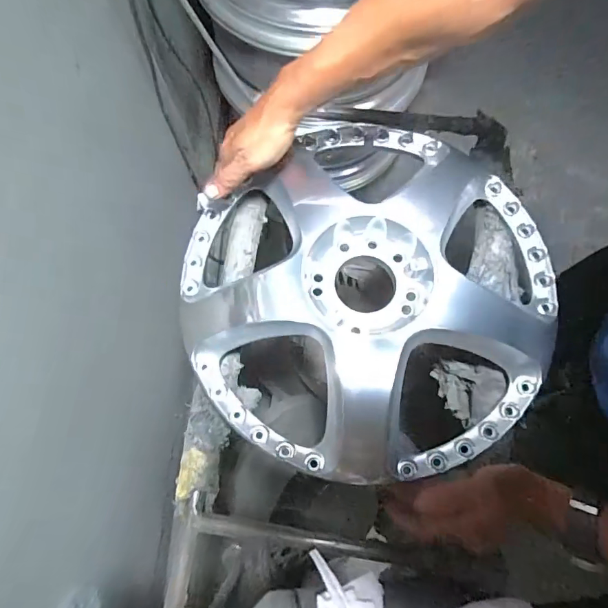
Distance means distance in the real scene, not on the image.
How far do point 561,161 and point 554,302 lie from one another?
106.8cm

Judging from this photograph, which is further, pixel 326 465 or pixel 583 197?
pixel 583 197

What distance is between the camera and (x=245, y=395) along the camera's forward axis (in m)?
0.53

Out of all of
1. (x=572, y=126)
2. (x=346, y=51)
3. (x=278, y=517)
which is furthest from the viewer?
(x=572, y=126)

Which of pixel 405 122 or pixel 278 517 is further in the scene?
pixel 278 517

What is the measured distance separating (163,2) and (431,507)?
0.98m

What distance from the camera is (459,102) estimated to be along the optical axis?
51.58 inches

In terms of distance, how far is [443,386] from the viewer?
0.54 m

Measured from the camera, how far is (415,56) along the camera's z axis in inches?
14.93

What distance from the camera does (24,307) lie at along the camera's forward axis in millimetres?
781

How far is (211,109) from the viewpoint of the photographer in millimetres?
1076

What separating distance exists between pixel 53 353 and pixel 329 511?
591 millimetres

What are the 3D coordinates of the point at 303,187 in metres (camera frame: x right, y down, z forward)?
(0.000, -0.148, 0.553)

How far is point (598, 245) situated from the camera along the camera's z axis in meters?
1.36

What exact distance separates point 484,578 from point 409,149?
19.71 inches

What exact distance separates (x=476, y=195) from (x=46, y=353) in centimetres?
77.1

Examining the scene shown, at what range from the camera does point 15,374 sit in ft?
2.54

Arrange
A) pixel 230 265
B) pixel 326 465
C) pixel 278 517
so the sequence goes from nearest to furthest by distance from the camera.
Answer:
pixel 326 465
pixel 230 265
pixel 278 517

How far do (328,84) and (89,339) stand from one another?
0.67 meters

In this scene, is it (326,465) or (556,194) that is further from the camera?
(556,194)

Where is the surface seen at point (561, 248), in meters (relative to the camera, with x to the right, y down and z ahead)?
(0.823, -0.177, 1.394)

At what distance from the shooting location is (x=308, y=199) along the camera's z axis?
55.9cm

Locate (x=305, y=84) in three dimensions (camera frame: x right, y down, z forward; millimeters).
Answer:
(2, -209, 415)
